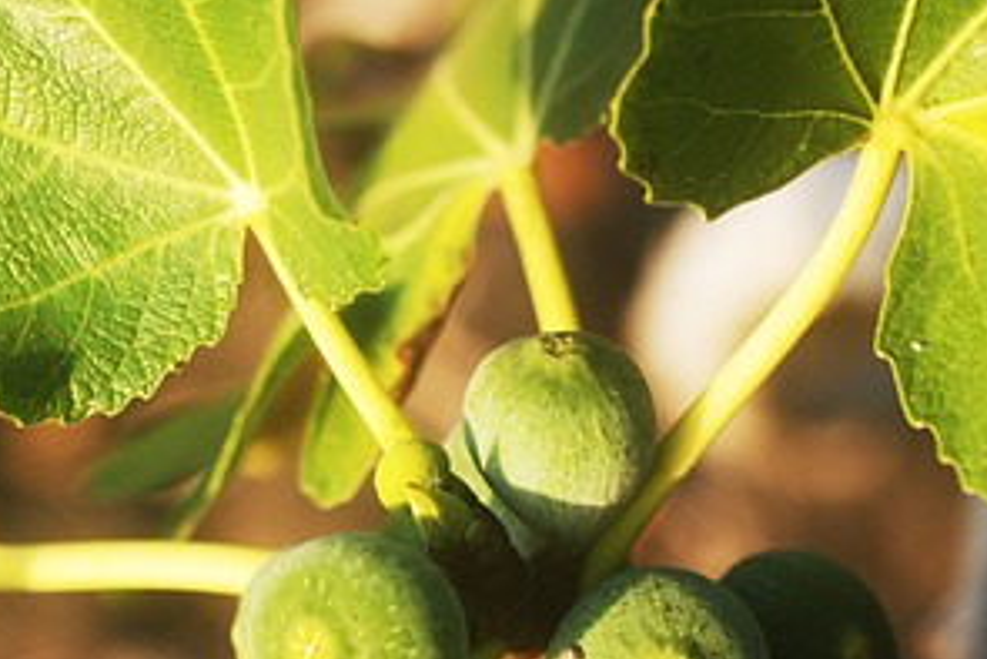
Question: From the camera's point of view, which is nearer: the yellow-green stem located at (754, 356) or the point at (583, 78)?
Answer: The yellow-green stem located at (754, 356).

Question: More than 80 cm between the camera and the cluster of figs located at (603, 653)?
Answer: No.

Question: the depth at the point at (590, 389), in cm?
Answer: 35.4 cm.

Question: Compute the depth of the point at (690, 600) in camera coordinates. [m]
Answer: 0.340 m.

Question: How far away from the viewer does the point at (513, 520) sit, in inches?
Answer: 14.3 in.

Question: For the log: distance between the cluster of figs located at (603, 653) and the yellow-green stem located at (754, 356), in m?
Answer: 0.045 m.

